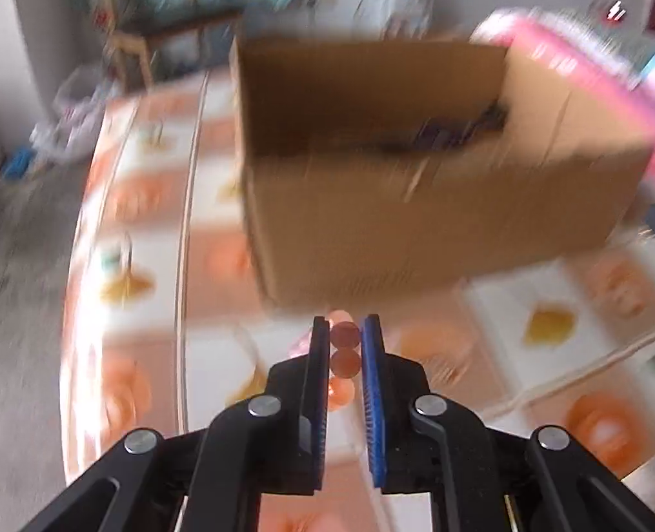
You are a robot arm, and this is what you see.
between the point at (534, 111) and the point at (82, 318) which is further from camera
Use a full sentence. In this photo, of the point at (534, 111) and the point at (82, 318), the more distant one is the point at (534, 111).
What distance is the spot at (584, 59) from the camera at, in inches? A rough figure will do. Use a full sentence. The camera is separated from the spot at (584, 59) by 20 inches.
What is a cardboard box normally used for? A cardboard box is normally used for storing or carrying things.
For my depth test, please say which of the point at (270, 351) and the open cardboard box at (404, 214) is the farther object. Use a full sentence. Of the two, the point at (270, 351) and the open cardboard box at (404, 214), the farther is the point at (270, 351).
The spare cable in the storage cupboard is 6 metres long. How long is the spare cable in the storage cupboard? The spare cable is 6 metres long.
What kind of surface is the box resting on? A table with a checked, patterned cover
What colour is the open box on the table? The open box is brown.
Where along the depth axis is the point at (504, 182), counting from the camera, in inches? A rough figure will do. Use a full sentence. Along the camera's viewing axis, the point at (504, 182) is 8 inches out.
